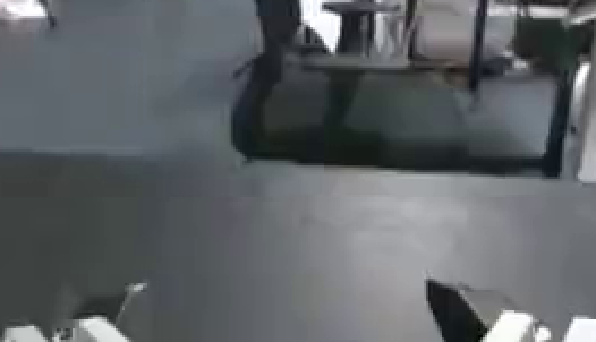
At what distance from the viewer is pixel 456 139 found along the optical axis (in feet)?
5.769

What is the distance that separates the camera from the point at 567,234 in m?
0.533

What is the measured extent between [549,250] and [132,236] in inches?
11.15

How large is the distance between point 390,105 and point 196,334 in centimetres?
139.5

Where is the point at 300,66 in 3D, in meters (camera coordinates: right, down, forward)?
(0.002, -0.221, 1.556)

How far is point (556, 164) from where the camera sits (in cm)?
257.5

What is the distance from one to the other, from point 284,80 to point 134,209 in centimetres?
115.1

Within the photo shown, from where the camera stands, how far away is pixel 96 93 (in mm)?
3328

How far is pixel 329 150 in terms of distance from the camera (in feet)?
5.327

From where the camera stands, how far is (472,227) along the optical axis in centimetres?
53.8

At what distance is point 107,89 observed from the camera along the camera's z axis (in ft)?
11.161

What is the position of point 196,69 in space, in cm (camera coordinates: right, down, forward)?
(-52.4, -52.0, 372.0)

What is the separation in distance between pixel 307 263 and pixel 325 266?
1.2 cm

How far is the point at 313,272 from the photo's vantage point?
1.557 feet

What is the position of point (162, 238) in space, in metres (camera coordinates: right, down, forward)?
(-0.094, 0.046, 0.507)

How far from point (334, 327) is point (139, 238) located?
0.158 metres

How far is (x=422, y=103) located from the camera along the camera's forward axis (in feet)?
5.962
